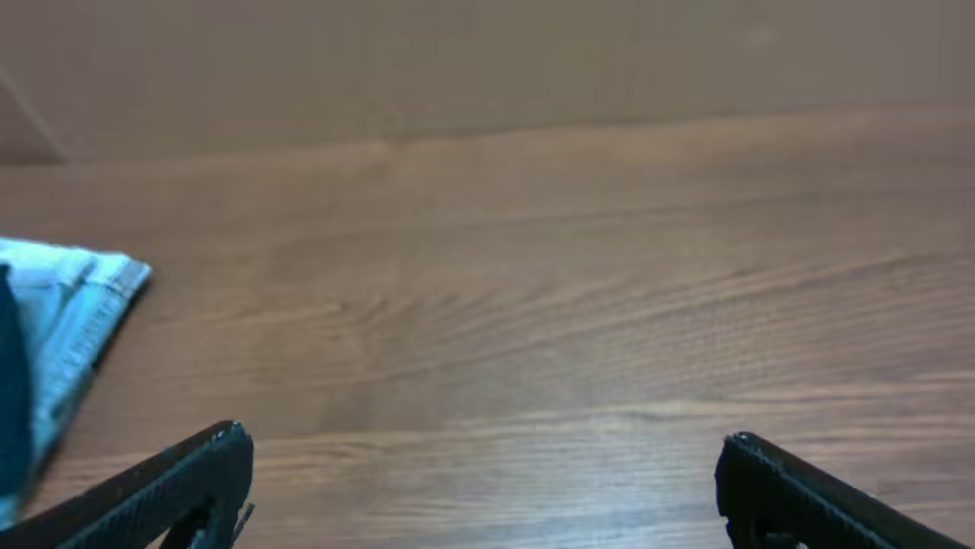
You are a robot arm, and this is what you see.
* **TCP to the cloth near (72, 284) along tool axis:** 10.9 inches.
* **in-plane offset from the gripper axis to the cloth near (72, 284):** Left: 13.1 inches and down: 4.2 inches.
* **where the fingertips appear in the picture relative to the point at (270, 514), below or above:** Above.
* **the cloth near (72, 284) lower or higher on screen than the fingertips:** Higher.
